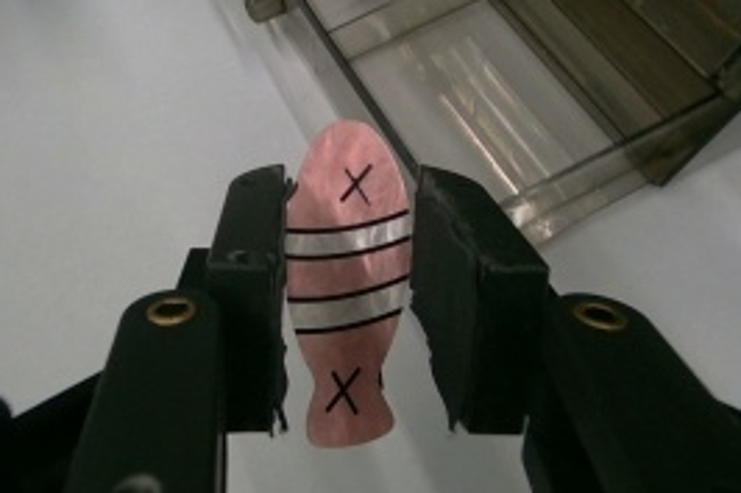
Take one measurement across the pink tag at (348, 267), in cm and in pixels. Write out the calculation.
Actual span ~ 4.8 cm
Opposite edges: (348, 121), (348, 444)
Apparent span = 444 - 121 = 323 px
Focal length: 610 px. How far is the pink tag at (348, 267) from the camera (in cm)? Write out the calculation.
Distance = focal length * actual span / apparent span = 610 * 4.8 / 323 = 9.1 cm
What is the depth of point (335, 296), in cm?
8.9
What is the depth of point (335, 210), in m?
0.092
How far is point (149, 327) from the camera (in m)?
0.064
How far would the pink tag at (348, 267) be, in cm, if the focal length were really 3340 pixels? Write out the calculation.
Distance = focal length * actual span / apparent span = 3340 * 4.8 / 323 = 49.6 cm
